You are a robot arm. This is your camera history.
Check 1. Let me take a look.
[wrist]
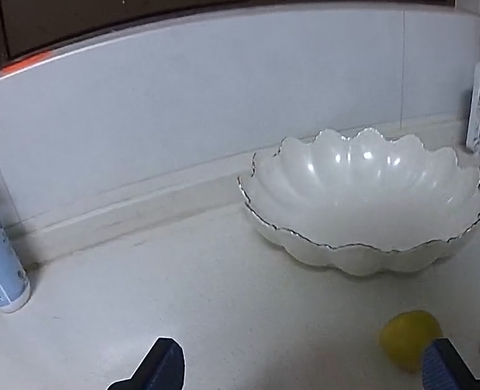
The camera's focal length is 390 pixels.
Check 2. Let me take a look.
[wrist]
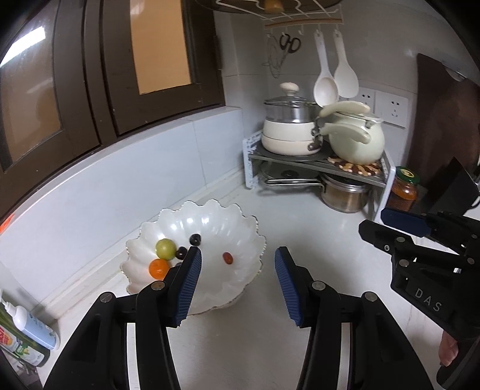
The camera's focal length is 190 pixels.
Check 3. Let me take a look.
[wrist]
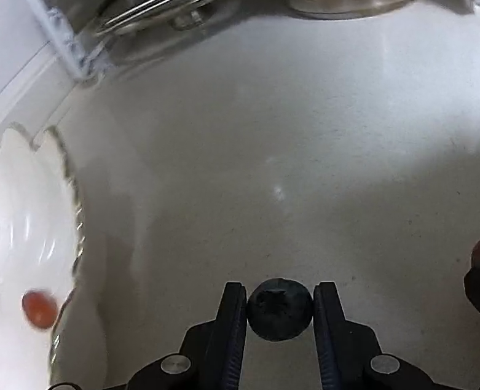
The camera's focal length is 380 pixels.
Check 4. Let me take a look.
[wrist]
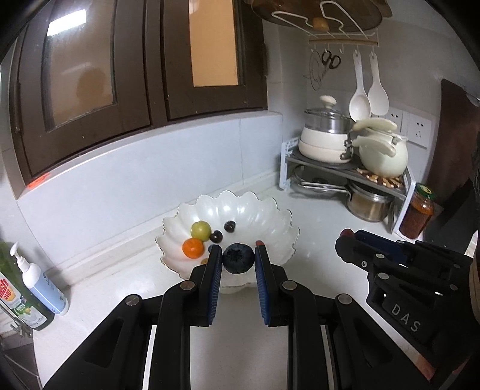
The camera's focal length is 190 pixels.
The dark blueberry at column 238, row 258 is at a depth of 11.6 cm.
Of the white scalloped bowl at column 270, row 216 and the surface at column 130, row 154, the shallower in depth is the surface at column 130, row 154.
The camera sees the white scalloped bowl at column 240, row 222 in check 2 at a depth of 39.7 cm.
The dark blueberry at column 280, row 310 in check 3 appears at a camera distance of 11.5 cm.
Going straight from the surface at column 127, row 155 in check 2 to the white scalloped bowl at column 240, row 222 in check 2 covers 28.2 cm.
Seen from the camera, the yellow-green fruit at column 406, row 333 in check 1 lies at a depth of 25.4 cm.
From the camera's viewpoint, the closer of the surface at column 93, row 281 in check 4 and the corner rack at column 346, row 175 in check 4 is the surface at column 93, row 281 in check 4.
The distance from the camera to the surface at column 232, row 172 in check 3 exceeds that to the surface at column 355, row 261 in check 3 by 6.2 cm.
